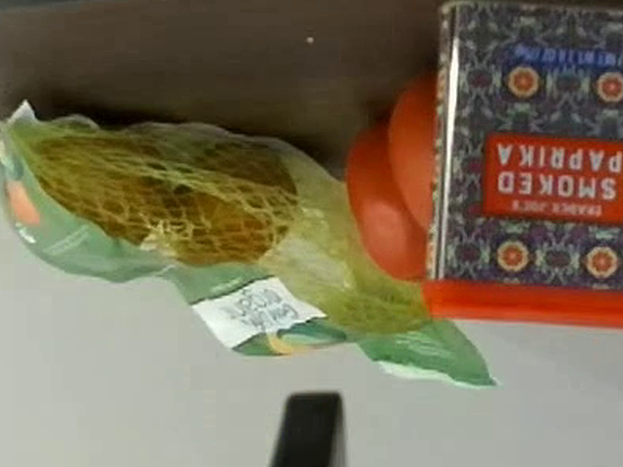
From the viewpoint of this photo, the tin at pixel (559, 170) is 11 inches away.
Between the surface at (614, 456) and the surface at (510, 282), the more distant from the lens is the surface at (614, 456).
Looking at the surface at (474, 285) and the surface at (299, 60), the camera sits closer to the surface at (474, 285).
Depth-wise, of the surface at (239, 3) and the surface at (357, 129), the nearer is the surface at (239, 3).
